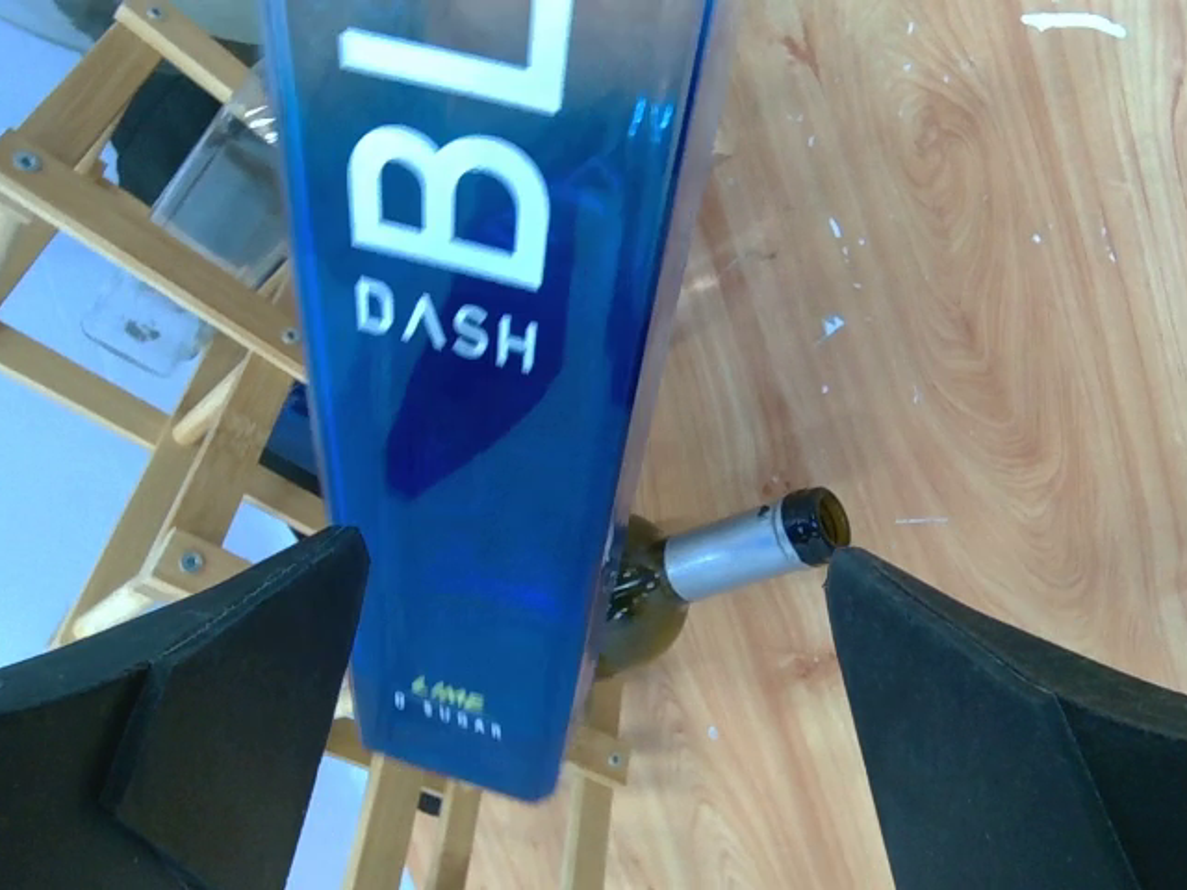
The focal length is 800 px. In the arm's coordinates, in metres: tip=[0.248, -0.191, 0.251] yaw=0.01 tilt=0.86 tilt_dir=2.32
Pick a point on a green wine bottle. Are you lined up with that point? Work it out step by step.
Green wine bottle: at (778, 538)
Where the gripper would land if lowered vertically: (958, 379)
Gap right in the image ≈ -0.029 m
Gap up in the image ≈ -0.049 m
Image right, in the arm's axes = (cos(yaw), sin(yaw)) = (cos(0.01), sin(0.01)) = (1.000, 0.010)
Image up, in the arm's axes = (-sin(yaw), cos(yaw)) = (-0.010, 1.000)
Move = gap right × image right + gap up × image up = -0.029 × (1.000, 0.010) + (-0.049) × (-0.010, 1.000) = (-0.029, -0.049) m
New position = tip + move = (0.248, -0.191) + (-0.029, -0.049) = (0.219, -0.240) m
Length of the move = √((-0.029)² + (-0.049)²) = 0.057 m
Lined up (within 0.02 m)? 0.057 ≥ 0.02, so no
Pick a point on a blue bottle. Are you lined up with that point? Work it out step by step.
Blue bottle: at (499, 121)
Where the gripper would land if lowered vertically: (958, 379)
Gap right in the image ≈ -0.003 m
Gap up in the image ≈ 0.073 m
Image right, in the arm's axes = (cos(yaw), sin(yaw)) = (cos(0.01), sin(0.01)) = (1.000, 0.010)
Image up, in the arm's axes = (-sin(yaw), cos(yaw)) = (-0.010, 1.000)
Move = gap right × image right + gap up × image up = -0.003 × (1.000, 0.010) + 0.073 × (-0.010, 1.000) = (-0.004, 0.073) m
New position = tip + move = (0.248, -0.191) + (-0.004, 0.073) = (0.244, -0.118) m
Length of the move = √((-0.004)² + 0.073²) = 0.073 m
Lined up (within 0.02 m)? 0.073 ≥ 0.02, so no
